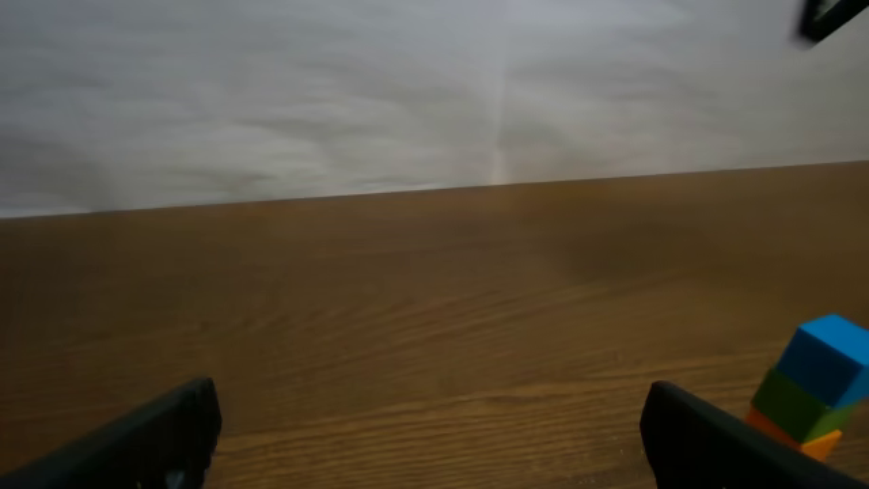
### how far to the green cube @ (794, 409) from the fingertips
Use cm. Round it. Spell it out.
Twenty-two centimetres

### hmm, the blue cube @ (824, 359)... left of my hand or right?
Right

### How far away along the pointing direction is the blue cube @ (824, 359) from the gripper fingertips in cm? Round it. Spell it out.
Nine centimetres

